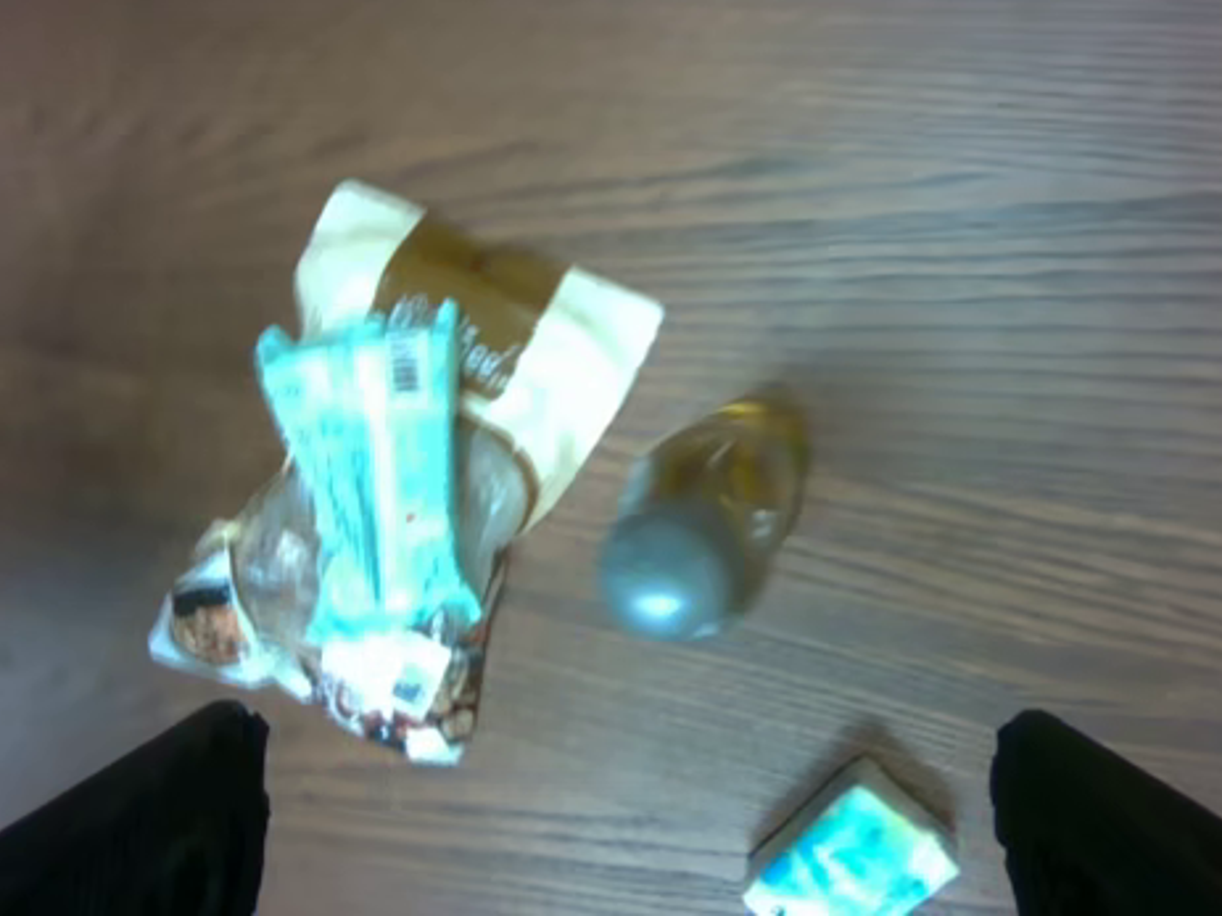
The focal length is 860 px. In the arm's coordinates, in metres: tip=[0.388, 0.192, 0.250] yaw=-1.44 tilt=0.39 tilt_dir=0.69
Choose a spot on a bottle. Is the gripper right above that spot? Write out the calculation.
Bottle: at (708, 505)
Spot straight below the gripper: (753, 537)
Offset right in the image ≈ -0.011 m
Offset up in the image ≈ 0.007 m
Image right, in the arm's axes = (cos(yaw), sin(yaw)) = (cos(-1.44), sin(-1.44)) = (0.130, -0.991)
Image up, in the arm's axes = (-sin(yaw), cos(yaw)) = (0.991, 0.130)
Move = offset right × image right + offset up × image up = -0.011 × (0.130, -0.991) + 0.007 × (0.991, 0.130) = (0.006, 0.012) m
Target = tip + move = (0.388, 0.192) + (0.006, 0.012) = (0.394, 0.204) m
Length of the move = √(0.006² + 0.012²) = 0.013 m
Lined up (within 0.02 m)? 0.013 < 0.02, so yes
